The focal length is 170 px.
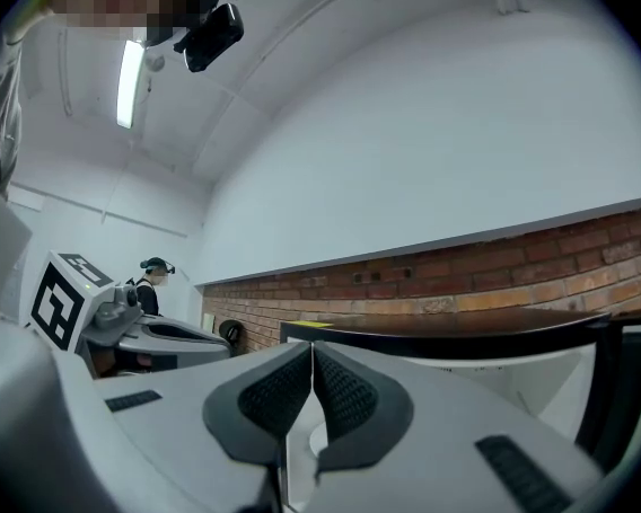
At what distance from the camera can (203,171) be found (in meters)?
2.168

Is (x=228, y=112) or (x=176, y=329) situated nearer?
(x=176, y=329)

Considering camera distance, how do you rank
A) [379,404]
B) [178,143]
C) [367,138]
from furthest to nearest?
[178,143], [367,138], [379,404]

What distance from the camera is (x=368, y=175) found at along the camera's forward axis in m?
0.586

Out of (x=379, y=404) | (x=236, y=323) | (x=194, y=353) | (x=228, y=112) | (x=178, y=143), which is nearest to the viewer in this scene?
(x=379, y=404)

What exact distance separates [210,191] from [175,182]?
578mm

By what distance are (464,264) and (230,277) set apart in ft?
4.309

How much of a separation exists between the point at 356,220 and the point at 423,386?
0.561 metres

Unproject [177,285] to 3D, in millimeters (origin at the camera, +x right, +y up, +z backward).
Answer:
(-1937, -395, -1873)

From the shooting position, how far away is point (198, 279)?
1.832 metres

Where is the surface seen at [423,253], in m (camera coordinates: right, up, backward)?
(0.346, 0.012, -0.528)

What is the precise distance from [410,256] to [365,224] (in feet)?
0.634

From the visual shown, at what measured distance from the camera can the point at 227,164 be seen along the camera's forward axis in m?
2.096

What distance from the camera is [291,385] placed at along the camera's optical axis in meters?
0.074

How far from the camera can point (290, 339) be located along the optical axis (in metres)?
0.255

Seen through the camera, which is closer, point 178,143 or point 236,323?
point 236,323

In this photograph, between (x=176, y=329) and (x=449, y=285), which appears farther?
(x=449, y=285)

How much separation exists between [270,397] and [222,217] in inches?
76.10

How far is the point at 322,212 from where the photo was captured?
27.24 inches

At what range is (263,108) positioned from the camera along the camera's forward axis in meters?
1.373

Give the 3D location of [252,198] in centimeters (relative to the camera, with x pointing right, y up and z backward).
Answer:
(-51.8, 44.3, -121.1)

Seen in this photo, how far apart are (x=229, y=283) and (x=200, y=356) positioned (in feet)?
5.101

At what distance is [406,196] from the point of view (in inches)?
18.84
